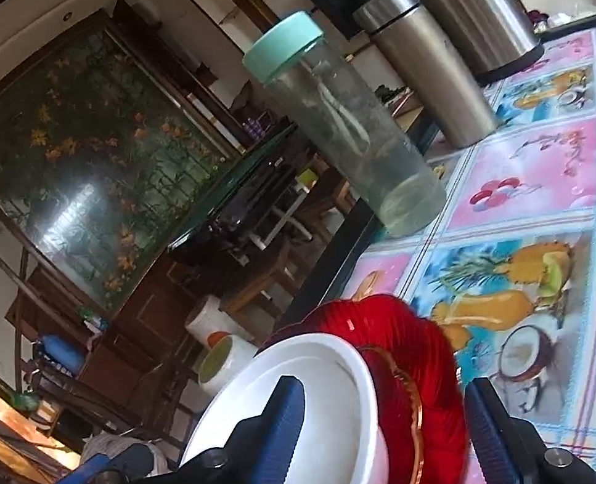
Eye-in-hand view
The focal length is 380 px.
Pixel (289, 345) is how far from the camera, in centimeters?
20.8

From this vantage point, how far off is pixel (331, 321), in centimeters?
23.4

Compared with pixel (502, 481), is pixel (146, 355) farther from the camera?
Yes.

what is distance between pixel (559, 135) and pixel (502, 481)
(in centimeters)
30.6

Need to know the nearer one: pixel (312, 228) or pixel (559, 135).
pixel (559, 135)

